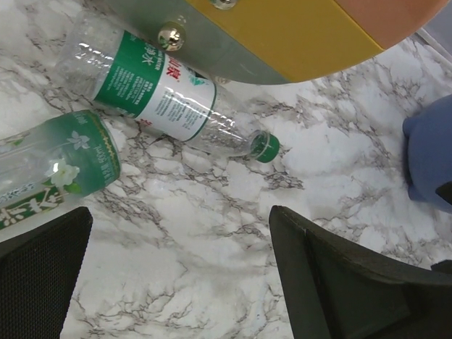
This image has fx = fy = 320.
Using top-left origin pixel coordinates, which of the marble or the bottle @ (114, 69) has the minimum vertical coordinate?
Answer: the bottle
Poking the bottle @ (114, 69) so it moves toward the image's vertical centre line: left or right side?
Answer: left
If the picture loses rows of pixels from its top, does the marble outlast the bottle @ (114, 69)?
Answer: yes
